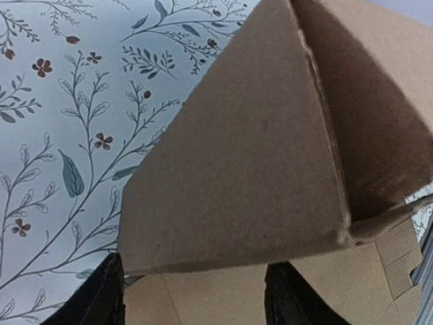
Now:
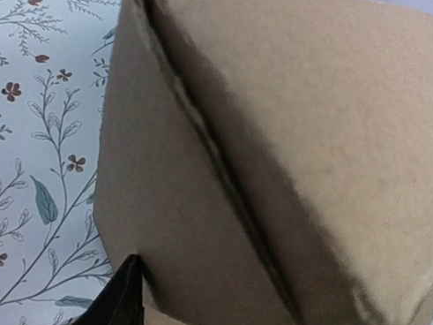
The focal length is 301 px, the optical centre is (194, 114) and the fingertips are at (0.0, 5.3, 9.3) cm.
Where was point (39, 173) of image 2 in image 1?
[67, 148]
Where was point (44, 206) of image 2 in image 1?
[71, 179]
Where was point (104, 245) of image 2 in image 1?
[120, 225]
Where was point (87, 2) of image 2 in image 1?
out of view
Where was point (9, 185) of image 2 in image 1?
[36, 157]
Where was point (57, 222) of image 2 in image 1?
[83, 196]
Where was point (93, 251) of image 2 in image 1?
[116, 226]
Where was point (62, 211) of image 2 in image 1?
[88, 186]
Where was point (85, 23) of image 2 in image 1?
[115, 11]
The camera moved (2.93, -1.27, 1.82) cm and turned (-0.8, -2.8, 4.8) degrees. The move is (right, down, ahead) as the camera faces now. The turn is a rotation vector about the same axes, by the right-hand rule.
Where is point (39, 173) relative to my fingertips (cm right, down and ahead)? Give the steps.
Match in image 1: (67, 148)
Lens distortion: too large to triangulate
Depth by eye ≈ 18.8 cm
Right of the camera ≈ -10.8 cm
Down from the camera ≈ 4.1 cm
Offset = (right, down, depth) − fingertips = (-10.8, 4.1, 18.8) − (0.0, 5.3, 9.3) = (-10.8, -1.2, 9.5) cm
Is that point where the fingertips would close? no
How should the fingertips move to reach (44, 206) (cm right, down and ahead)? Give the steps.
Match in image 1: (71, 179)
Lens distortion: too large to triangulate
Depth by eye ≈ 18.0 cm
Right of the camera ≈ -10.2 cm
Down from the camera ≈ 6.2 cm
Offset = (right, down, depth) − fingertips = (-10.2, 6.2, 18.0) − (0.0, 5.3, 9.3) = (-10.2, 0.9, 8.7) cm
Is that point where the fingertips would close? no
